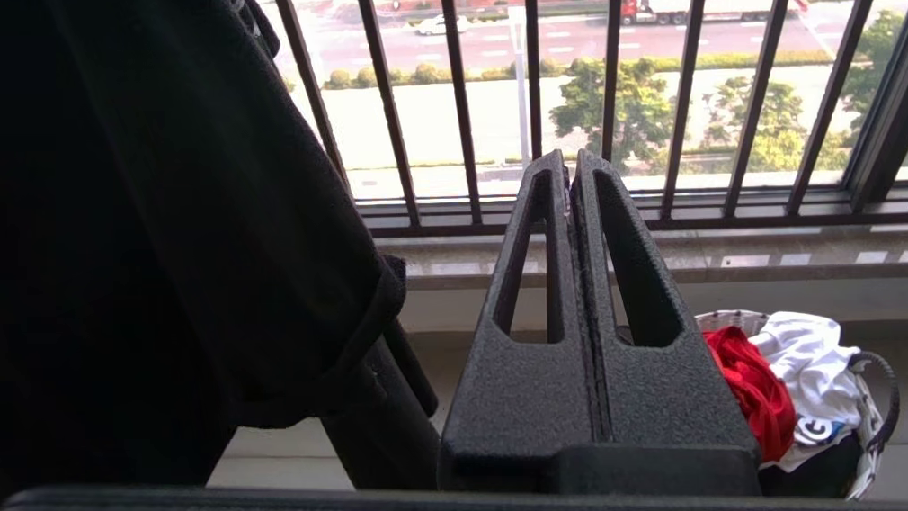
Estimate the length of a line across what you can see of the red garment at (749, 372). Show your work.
Physical size ≈ 19.6 cm
Edge pixels: (728, 326), (786, 451)
Size in pixels = √((786 − 728)² + (451 − 326)²) = 138 px
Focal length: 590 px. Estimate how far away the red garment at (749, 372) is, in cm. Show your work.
Distance = focal length × physical size / size in pixels = 590 × 19.6 / 138 = 83.8 cm
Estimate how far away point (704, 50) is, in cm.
94.7
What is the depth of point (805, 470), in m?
0.803
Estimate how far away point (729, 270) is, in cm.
112.8
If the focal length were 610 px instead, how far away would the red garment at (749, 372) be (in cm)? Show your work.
Distance = focal length × physical size / size in pixels = 610 × 19.6 / 138 = 86.6 cm
